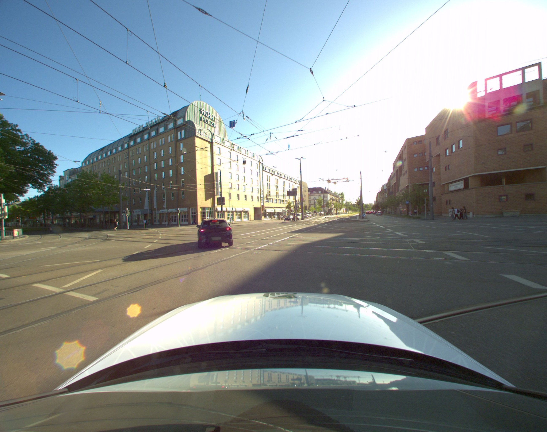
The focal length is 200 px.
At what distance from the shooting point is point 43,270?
584 cm

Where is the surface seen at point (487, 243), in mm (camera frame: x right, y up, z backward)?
(8540, -1134, -8315)

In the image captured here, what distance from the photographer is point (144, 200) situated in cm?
4662

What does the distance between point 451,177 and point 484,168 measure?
829cm

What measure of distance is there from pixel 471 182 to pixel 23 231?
2374 inches

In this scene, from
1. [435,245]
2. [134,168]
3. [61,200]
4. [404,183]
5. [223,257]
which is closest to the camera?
[223,257]

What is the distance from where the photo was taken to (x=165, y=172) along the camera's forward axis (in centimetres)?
5009

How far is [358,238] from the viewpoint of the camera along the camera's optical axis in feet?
36.7

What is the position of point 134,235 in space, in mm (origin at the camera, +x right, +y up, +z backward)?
(-11268, -1579, -16148)

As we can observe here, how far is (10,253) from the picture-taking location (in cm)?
865

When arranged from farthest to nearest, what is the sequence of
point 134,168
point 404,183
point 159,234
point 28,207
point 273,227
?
point 28,207, point 404,183, point 134,168, point 273,227, point 159,234

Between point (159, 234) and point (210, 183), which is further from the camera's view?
point (210, 183)

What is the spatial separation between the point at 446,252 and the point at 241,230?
47.2 ft

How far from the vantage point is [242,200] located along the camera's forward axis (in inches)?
2373

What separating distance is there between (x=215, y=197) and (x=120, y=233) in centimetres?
3171

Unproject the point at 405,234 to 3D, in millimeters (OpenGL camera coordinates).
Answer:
(7547, -1154, -12093)

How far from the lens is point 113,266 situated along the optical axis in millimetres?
6163

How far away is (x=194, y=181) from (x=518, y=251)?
46.7 metres

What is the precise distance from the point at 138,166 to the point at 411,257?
68.5 metres

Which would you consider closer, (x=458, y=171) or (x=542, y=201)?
(x=542, y=201)

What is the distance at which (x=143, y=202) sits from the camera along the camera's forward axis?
46722mm

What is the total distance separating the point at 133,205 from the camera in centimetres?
5887

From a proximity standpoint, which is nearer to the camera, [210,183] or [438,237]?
[438,237]
